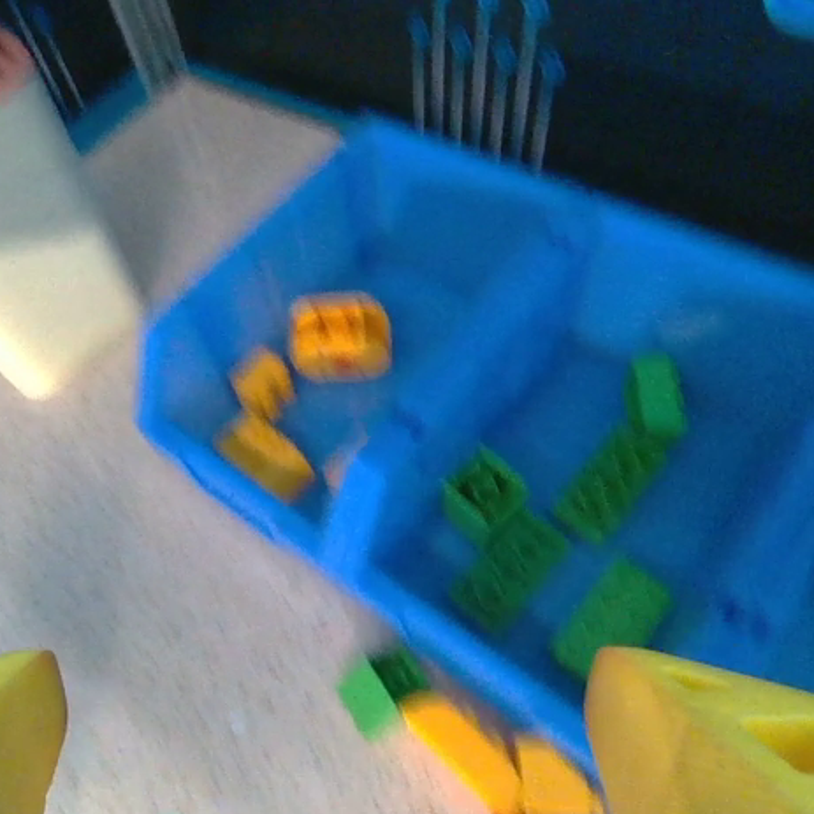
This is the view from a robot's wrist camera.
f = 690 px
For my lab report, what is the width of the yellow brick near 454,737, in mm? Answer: about 21 millimeters
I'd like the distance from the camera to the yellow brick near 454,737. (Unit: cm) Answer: about 31.6 centimeters
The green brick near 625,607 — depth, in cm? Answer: about 34.2 centimeters
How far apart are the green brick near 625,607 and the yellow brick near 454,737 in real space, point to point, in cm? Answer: about 10.8 centimeters
